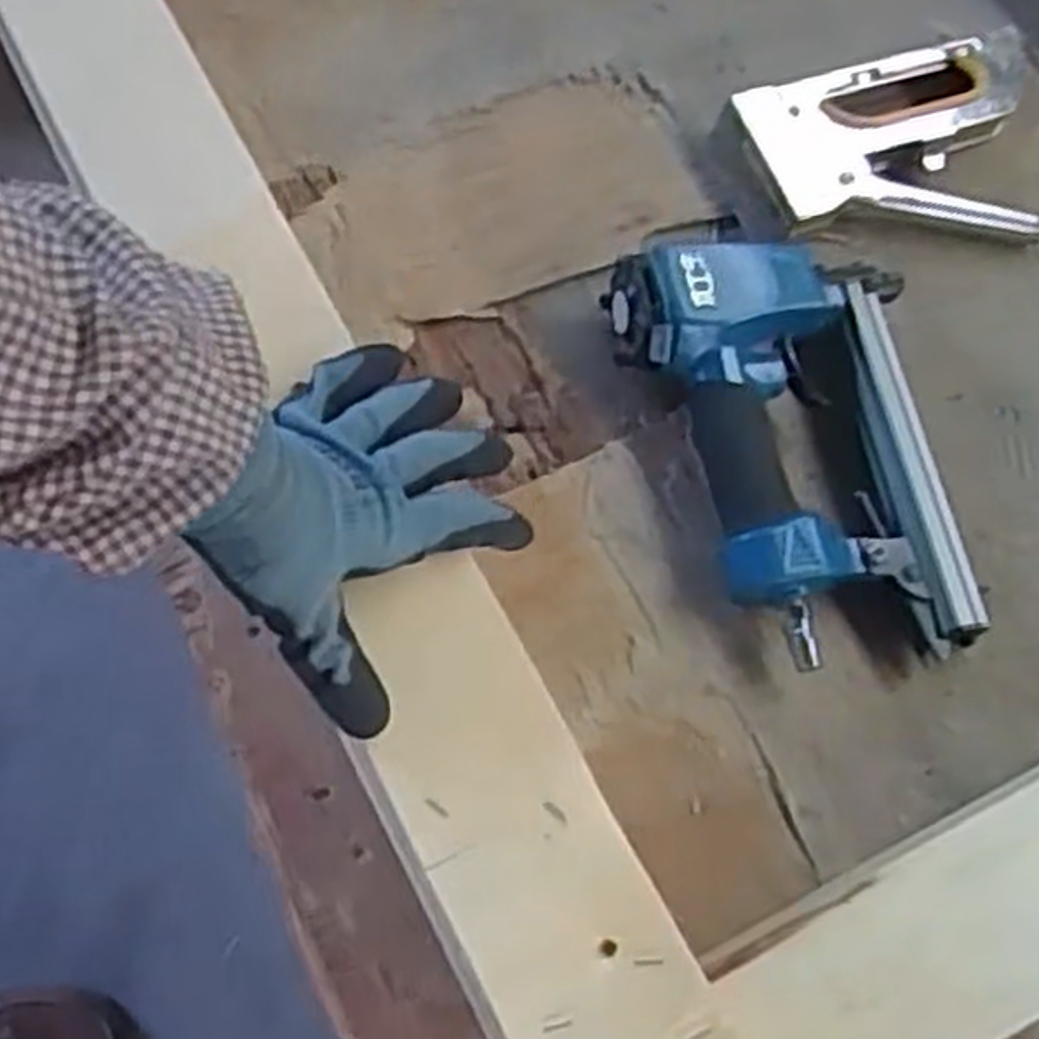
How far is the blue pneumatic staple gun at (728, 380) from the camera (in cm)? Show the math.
Edge pixels: (702, 240), (816, 669)
Actual size ≈ 20.3 cm
Size in pixels = √((816 − 702)² + (669 − 240)²) = 444 px
Focal length ≈ 1200 px
Depth = focal length × actual size / size in pixels = 1200 × 20.3 / 444 = 54.9 cm
